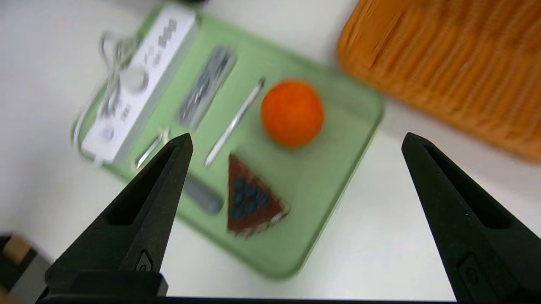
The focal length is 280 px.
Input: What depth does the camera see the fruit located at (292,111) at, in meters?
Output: That's 0.296 meters.
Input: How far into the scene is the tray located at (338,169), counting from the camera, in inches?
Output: Around 13.6 inches.
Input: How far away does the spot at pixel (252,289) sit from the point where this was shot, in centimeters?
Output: The camera is 32.3 centimeters from the spot at pixel (252,289).
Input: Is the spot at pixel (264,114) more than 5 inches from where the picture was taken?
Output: yes
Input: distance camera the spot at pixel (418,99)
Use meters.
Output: It's about 0.266 meters away.
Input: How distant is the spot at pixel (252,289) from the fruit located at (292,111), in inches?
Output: 8.3 inches or so.
